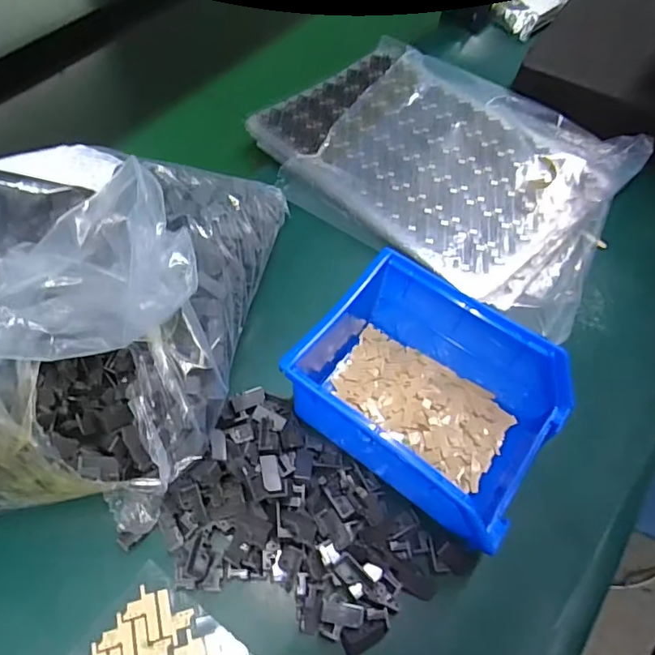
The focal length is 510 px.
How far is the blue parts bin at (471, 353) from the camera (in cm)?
29.8
